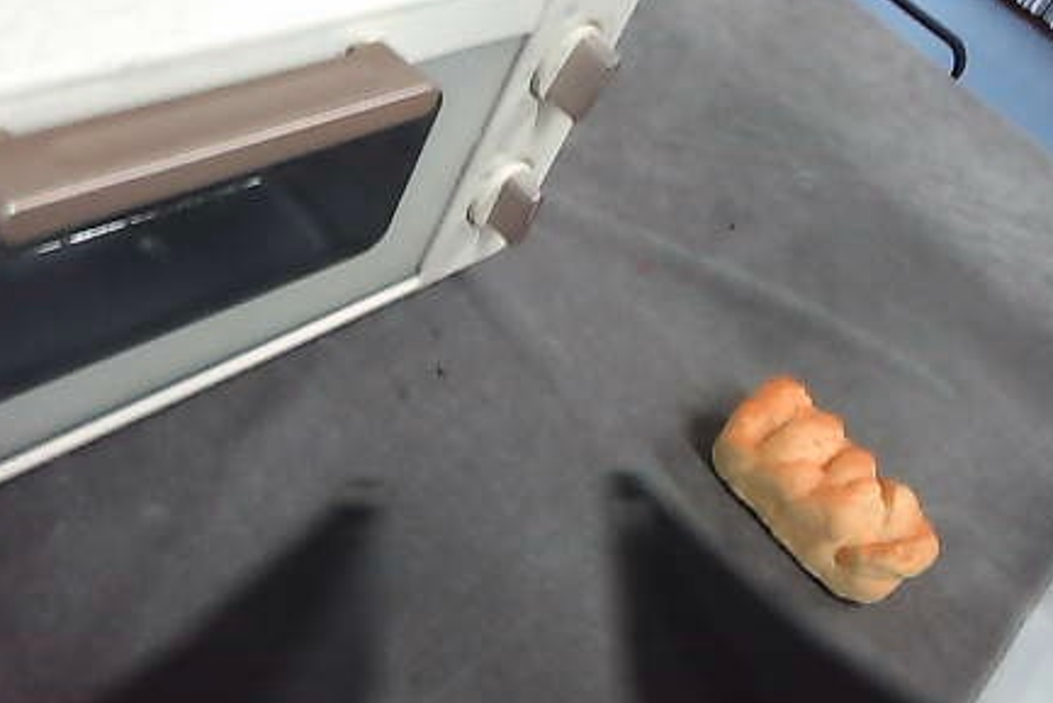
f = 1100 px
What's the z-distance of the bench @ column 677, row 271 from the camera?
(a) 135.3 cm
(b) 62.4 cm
(b) 62.4 cm
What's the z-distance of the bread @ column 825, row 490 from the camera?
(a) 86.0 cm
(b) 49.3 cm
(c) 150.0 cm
(b) 49.3 cm
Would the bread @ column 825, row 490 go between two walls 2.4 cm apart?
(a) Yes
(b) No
(b) No
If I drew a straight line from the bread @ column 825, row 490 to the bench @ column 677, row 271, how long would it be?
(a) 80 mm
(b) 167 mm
(b) 167 mm
